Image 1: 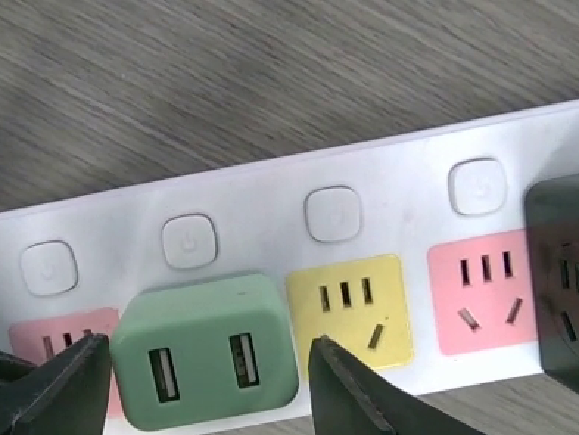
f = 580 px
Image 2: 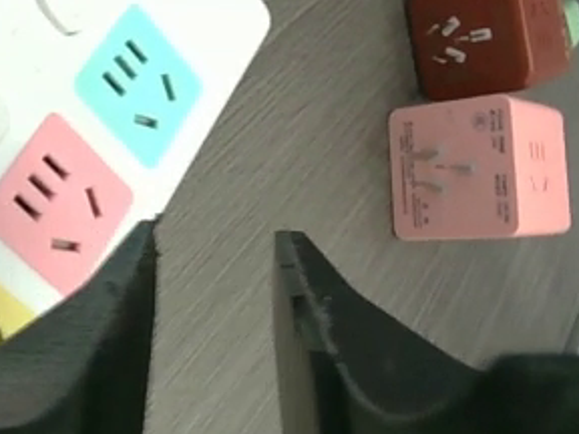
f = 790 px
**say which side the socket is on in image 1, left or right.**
Right.

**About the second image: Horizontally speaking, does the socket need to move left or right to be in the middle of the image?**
Right.

